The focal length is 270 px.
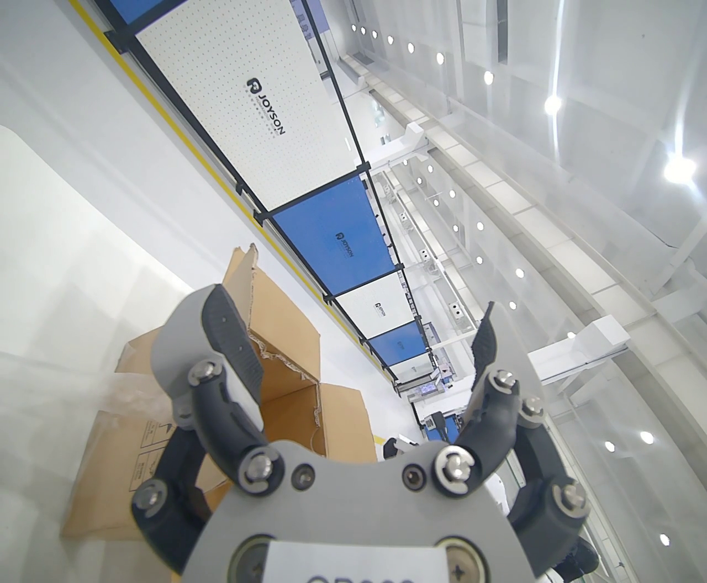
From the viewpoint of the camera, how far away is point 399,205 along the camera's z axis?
8.50 m

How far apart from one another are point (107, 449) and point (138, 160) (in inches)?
66.22

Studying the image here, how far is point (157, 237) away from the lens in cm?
130.5

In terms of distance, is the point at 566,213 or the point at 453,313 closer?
the point at 566,213

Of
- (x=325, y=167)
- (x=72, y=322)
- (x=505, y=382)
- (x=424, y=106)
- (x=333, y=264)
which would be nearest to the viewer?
(x=505, y=382)

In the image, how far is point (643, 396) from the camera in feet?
13.99

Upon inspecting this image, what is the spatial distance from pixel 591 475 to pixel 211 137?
876.0 cm

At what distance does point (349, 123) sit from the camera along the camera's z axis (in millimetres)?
2098

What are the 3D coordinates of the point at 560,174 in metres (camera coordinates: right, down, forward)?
(4.002, -2.353, 5.079)

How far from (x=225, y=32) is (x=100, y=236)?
77.19 inches

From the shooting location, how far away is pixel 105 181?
1124 mm

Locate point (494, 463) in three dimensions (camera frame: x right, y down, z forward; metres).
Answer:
(0.033, 0.043, 0.063)

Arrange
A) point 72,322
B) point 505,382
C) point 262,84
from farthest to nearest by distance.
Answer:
point 262,84 → point 72,322 → point 505,382

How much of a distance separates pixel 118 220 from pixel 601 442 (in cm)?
855.2

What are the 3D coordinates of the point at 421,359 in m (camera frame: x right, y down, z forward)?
(1.237, 1.343, 5.273)

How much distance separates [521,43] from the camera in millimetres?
4297

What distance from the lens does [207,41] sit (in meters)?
1.54

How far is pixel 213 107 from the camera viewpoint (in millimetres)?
1814

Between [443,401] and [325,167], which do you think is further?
[443,401]

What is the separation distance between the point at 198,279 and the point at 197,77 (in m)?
1.40

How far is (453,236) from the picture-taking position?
27.182ft

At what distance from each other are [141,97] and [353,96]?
29.611 ft

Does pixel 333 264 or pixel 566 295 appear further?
pixel 566 295
